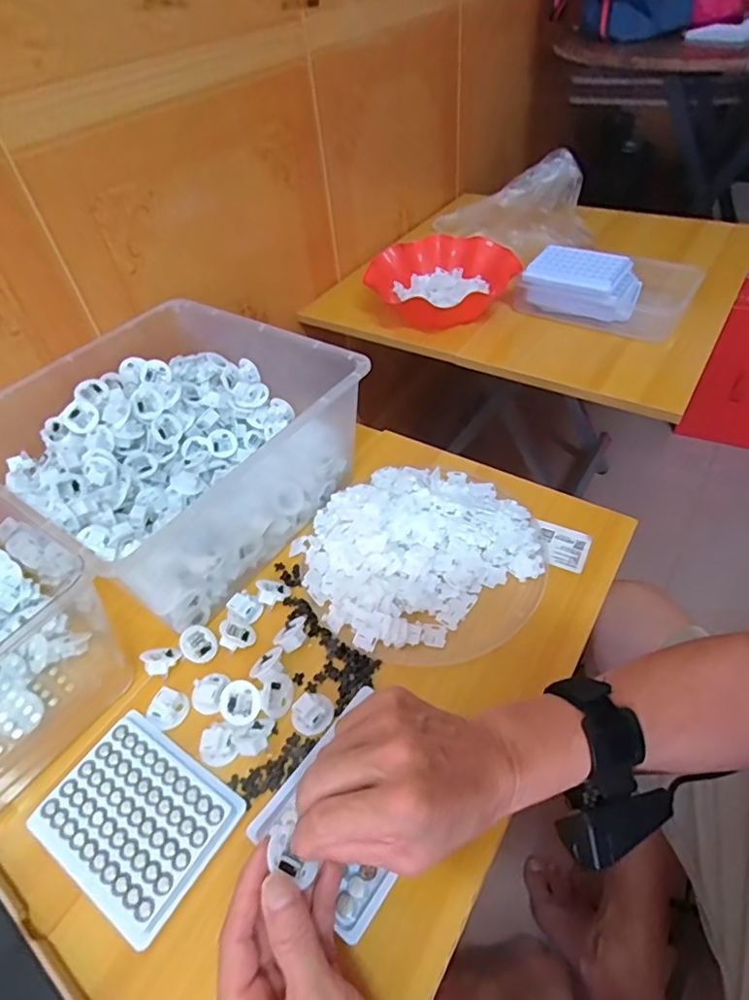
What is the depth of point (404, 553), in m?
0.49
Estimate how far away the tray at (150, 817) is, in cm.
38.5
